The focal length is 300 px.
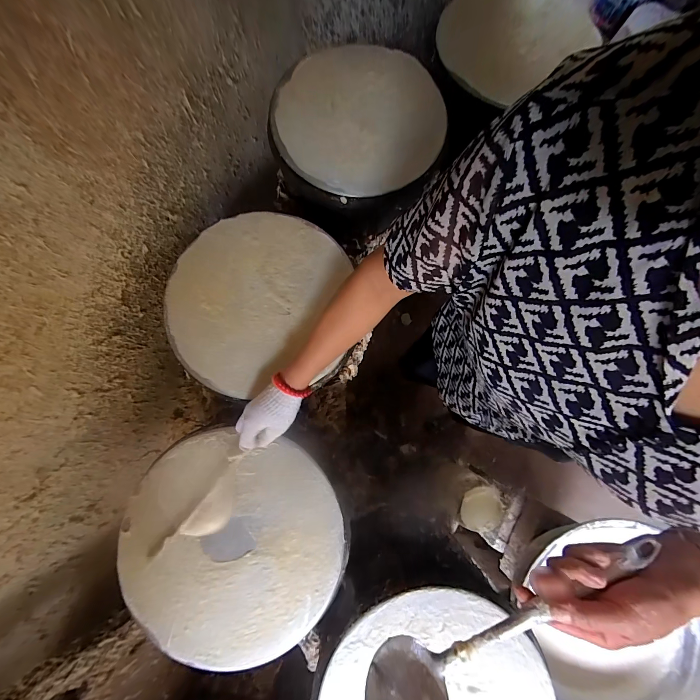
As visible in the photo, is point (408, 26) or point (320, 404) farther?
point (408, 26)

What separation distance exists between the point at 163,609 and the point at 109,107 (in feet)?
2.692

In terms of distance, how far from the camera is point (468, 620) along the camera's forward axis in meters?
0.481

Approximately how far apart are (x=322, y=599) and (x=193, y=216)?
2.806ft

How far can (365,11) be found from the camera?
1012 millimetres

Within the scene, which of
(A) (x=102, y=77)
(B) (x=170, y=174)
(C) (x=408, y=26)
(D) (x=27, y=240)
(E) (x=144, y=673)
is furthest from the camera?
(C) (x=408, y=26)

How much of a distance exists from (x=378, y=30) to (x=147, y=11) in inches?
38.95

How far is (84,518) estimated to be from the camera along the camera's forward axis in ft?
2.042

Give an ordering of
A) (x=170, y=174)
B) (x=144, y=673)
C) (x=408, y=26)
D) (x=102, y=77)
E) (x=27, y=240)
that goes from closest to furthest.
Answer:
1. (x=27, y=240)
2. (x=102, y=77)
3. (x=170, y=174)
4. (x=144, y=673)
5. (x=408, y=26)

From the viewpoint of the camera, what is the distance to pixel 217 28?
2.273 feet

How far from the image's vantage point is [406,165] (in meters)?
0.672

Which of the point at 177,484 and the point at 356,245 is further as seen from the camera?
the point at 356,245

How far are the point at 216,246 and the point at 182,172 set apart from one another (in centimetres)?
24.1

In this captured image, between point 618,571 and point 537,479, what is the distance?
1.363 metres

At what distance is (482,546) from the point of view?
1179 millimetres

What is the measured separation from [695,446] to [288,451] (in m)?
0.479

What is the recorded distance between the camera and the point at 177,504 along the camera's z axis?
49.5 centimetres

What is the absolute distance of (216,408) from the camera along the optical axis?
640 mm

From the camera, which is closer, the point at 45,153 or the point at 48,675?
the point at 45,153

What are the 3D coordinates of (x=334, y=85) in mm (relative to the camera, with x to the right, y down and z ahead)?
(-34, -577, 645)

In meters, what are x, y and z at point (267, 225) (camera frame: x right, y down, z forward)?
(-0.166, -0.251, 0.596)

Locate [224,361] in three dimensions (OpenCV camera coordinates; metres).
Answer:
(-0.230, 0.022, 0.545)

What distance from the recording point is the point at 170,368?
784 mm
